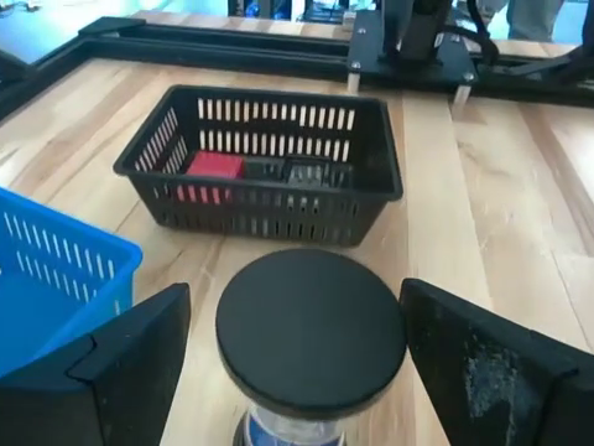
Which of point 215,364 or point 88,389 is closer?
point 88,389

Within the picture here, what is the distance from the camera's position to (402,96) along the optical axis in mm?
413

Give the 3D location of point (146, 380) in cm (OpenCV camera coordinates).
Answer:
(-2.8, 3.0, 7.3)

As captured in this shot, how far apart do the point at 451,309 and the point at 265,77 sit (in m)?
0.396

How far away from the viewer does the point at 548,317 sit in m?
0.225

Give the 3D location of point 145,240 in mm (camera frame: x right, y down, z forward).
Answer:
(-96, 11, 246)

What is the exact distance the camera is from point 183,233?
25.3 cm

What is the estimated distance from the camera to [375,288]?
105 millimetres

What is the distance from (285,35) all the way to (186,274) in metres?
0.359

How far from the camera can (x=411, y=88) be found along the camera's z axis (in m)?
0.420

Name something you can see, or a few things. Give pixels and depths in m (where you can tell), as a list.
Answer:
- black basket [361, 203]: 0.214 m
- red block [214, 167]

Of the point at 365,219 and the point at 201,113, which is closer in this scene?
the point at 365,219

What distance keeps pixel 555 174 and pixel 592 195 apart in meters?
0.029

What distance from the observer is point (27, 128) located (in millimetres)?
335

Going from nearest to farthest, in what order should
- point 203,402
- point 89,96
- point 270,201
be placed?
point 203,402, point 270,201, point 89,96

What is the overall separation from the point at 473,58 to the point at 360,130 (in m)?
0.220

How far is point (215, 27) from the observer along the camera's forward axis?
53.4cm

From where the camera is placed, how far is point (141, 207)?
268mm
